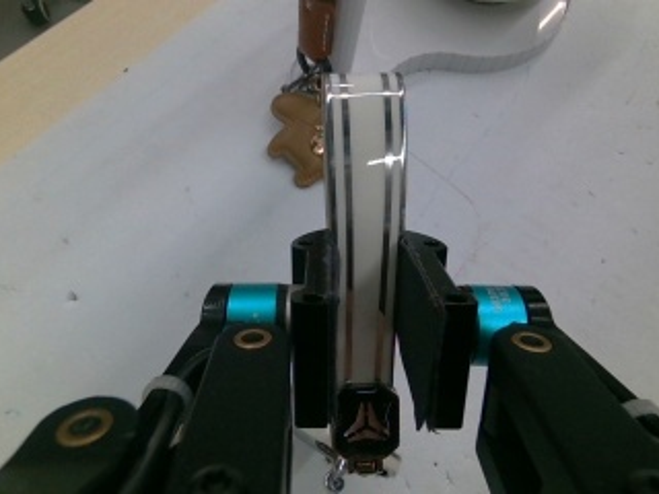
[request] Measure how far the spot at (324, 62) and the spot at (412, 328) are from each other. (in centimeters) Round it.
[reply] 19 centimeters
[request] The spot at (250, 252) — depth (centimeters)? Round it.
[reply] 25 centimeters
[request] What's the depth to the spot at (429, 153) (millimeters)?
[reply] 282 millimeters
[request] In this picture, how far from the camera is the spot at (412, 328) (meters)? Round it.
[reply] 0.09 meters
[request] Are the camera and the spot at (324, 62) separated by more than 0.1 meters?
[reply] Yes
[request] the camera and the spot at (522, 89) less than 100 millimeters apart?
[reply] No
